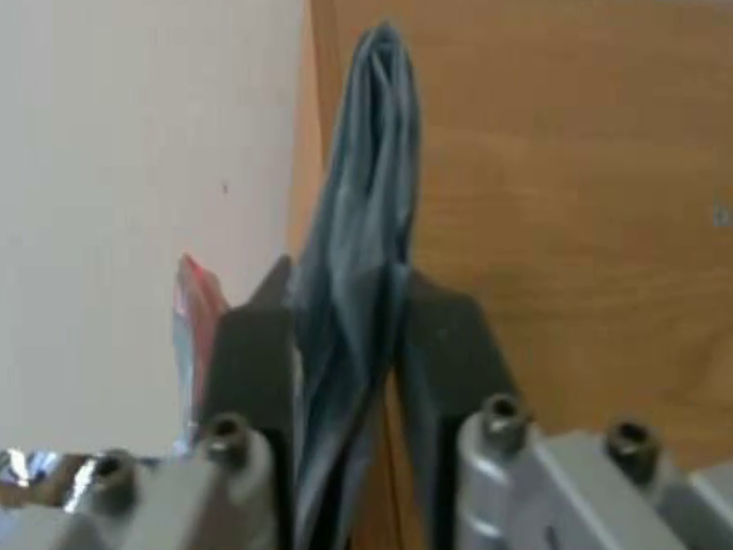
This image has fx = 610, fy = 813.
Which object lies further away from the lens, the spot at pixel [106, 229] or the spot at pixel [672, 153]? Of the spot at pixel [106, 229] and the spot at pixel [672, 153], the camera is farther from the spot at pixel [106, 229].
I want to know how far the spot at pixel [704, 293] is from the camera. The range from the camera to the spot at pixel [704, 293] is 24.6 centimeters.
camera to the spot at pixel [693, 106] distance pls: The distance from the camera to the spot at pixel [693, 106] is 32.6 centimeters.
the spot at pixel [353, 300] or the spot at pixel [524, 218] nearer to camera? Between the spot at pixel [353, 300] and the spot at pixel [524, 218], the one more in the foreground is the spot at pixel [353, 300].
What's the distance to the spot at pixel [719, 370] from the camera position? The estimated depth of the spot at pixel [719, 370] from the camera is 22.4 centimeters.
